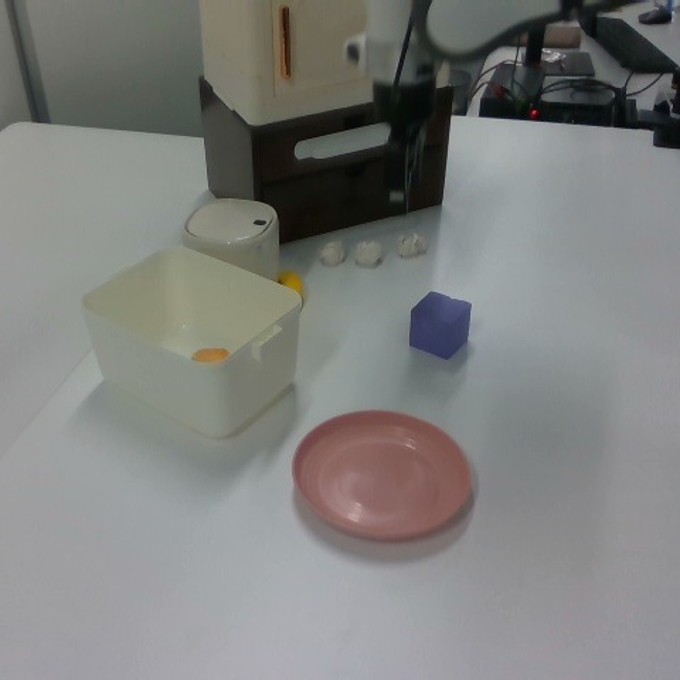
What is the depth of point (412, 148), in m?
1.06
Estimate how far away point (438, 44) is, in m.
0.86
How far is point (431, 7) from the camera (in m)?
0.84
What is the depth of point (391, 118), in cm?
103.0
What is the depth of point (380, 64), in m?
0.99
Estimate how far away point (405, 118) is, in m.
1.02
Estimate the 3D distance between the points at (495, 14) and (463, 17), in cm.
2.9
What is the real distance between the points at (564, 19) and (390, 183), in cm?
28.9
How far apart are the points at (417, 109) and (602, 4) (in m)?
0.25
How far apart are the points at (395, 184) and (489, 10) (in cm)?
25.9
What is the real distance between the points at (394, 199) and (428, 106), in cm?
11.7
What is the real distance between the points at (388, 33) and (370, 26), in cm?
2.9
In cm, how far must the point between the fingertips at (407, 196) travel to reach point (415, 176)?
4.4
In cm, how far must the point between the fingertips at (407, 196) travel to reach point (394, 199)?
6.3
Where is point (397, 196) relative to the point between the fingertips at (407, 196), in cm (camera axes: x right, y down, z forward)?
-2.4, 1.0, -5.9
